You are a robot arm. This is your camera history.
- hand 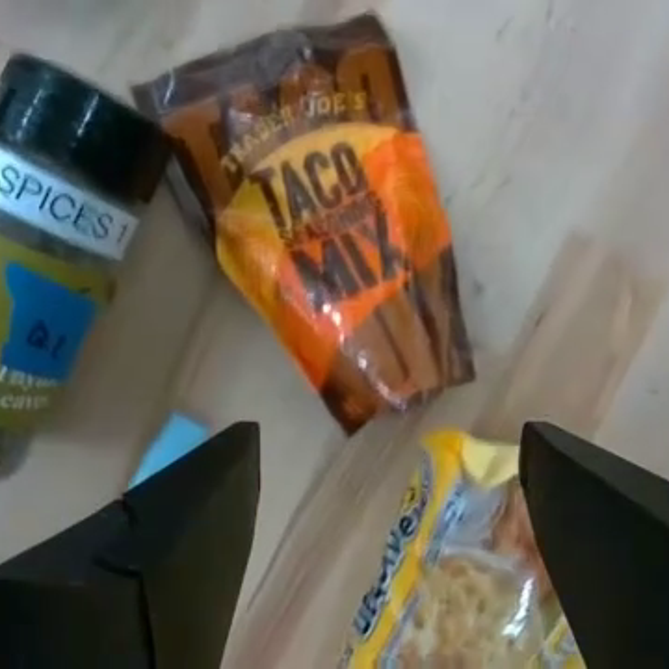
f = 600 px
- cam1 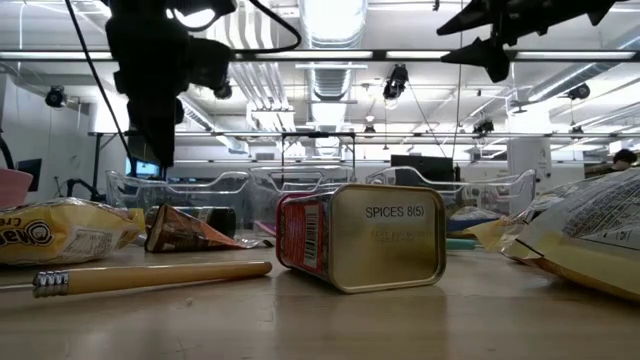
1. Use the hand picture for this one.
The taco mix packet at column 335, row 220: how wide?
7.0 centimeters.
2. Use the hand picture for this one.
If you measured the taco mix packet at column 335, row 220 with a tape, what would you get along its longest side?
12.0 centimeters.
